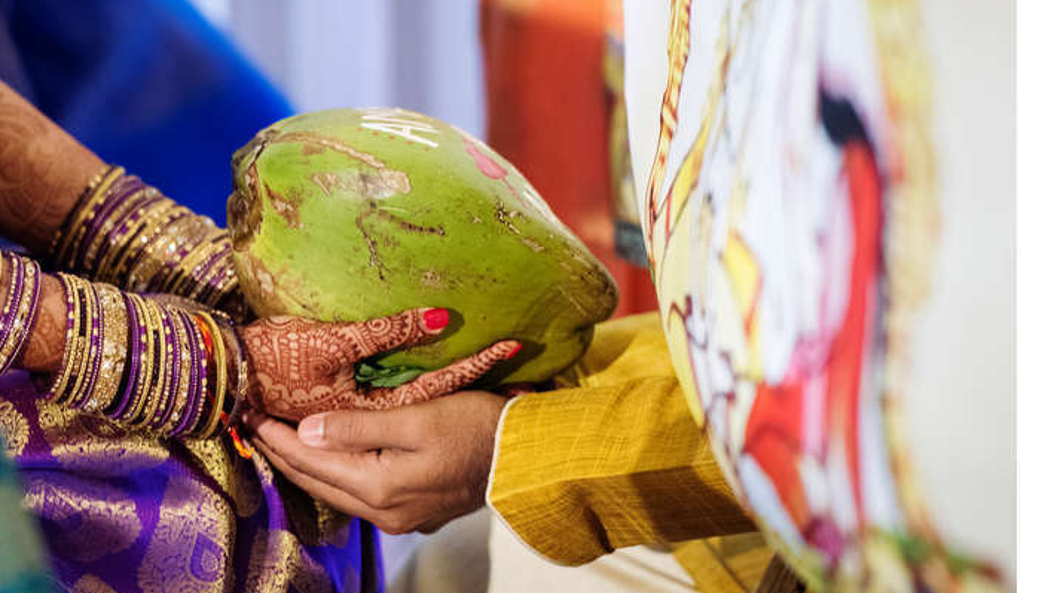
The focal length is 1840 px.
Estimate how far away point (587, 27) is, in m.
1.335
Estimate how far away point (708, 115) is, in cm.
93.2
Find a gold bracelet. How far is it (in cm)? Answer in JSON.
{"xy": [67, 342], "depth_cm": 100.8}
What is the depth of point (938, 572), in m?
0.828
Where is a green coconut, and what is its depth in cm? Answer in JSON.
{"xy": [412, 240], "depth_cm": 98.9}
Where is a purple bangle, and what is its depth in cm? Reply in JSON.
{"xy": [131, 361], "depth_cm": 101.2}
